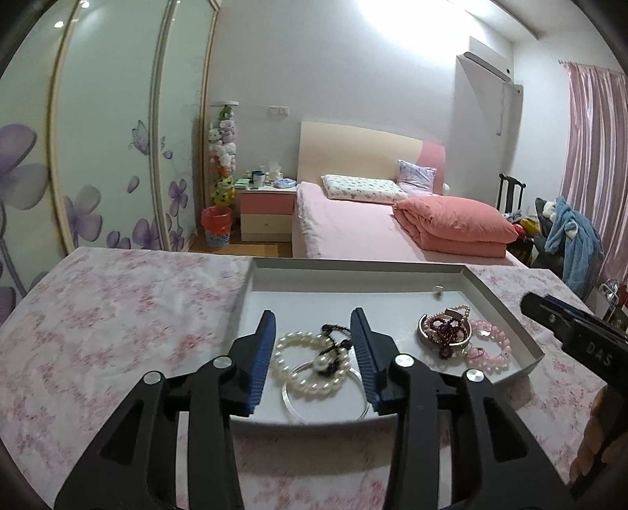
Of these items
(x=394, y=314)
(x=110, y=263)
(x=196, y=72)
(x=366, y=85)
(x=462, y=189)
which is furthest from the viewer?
(x=462, y=189)

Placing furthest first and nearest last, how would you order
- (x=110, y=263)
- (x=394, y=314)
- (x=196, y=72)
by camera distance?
1. (x=196, y=72)
2. (x=110, y=263)
3. (x=394, y=314)

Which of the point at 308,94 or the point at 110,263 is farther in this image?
the point at 308,94

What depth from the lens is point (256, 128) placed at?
1.877 metres

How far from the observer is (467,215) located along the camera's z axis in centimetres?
111.1

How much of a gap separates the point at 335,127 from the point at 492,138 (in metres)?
1.994

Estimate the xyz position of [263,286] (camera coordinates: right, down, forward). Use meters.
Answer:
(-0.062, 0.039, 0.293)

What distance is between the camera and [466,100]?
1851mm

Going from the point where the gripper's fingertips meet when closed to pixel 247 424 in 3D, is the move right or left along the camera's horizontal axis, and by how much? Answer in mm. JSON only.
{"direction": "left", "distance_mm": 41}

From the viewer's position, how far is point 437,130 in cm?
200.9

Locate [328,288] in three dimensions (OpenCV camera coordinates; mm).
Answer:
(19, 43, 304)

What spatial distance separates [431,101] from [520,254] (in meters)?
1.766

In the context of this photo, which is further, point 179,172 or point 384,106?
point 384,106

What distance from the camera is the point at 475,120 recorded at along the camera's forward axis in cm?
196.1

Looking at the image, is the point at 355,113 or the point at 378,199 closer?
the point at 378,199

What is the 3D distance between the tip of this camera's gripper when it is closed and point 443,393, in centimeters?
8.1

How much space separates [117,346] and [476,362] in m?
0.379

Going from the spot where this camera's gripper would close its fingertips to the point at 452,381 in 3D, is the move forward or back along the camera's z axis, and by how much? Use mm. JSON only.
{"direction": "back", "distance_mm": 62}

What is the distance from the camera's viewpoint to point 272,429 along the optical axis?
0.124 m

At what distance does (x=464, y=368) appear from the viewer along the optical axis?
196 millimetres

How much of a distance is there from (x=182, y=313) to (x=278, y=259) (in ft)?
0.444

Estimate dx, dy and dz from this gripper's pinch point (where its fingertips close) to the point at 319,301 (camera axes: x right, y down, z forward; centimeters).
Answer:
(0.7, 2.1, 15.3)

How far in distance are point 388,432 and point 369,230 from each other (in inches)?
48.19

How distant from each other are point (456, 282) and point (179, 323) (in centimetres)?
38.6

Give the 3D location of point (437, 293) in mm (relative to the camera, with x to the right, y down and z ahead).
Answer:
(181, 56, 316)

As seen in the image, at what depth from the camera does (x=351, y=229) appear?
1.300 metres

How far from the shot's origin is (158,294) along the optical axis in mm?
258
